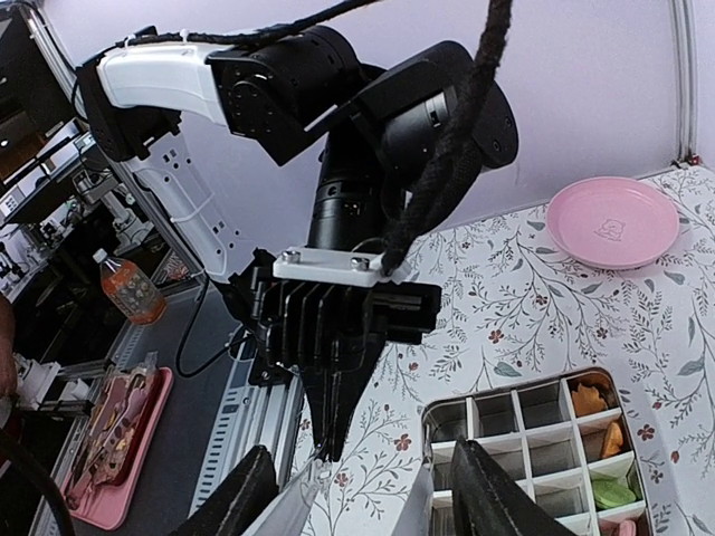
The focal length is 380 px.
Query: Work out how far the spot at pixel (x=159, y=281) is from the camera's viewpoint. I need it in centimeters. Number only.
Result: 91.7
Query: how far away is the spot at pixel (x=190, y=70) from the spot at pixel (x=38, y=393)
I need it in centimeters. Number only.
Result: 97.8
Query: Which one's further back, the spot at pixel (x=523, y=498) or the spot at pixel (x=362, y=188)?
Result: spot at pixel (x=362, y=188)
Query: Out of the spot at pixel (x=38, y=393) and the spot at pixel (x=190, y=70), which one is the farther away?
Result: spot at pixel (x=38, y=393)
